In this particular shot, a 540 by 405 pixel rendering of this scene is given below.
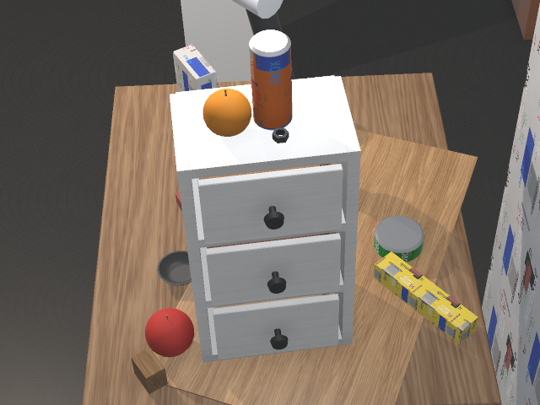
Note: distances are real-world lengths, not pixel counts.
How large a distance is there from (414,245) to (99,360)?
560mm

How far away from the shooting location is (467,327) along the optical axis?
5.516 ft

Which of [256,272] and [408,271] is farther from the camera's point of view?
[408,271]

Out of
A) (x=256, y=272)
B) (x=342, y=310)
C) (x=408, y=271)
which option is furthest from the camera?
(x=408, y=271)

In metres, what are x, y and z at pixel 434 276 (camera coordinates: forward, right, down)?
(1.800, 0.279, 0.126)

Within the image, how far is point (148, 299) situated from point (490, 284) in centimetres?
114.5

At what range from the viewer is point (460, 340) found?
169.2 centimetres

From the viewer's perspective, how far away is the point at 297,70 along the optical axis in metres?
3.59

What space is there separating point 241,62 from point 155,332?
1901 millimetres

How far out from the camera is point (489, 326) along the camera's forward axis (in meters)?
2.68

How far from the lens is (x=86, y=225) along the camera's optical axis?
314.0 cm

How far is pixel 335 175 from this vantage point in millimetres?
1401

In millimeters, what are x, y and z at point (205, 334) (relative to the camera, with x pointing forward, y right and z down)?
(1641, -100, 205)

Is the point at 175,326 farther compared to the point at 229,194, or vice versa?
the point at 175,326

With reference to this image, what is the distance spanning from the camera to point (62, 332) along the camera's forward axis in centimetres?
287.7

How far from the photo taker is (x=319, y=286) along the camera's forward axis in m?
1.57

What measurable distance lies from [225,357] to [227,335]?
5.8cm
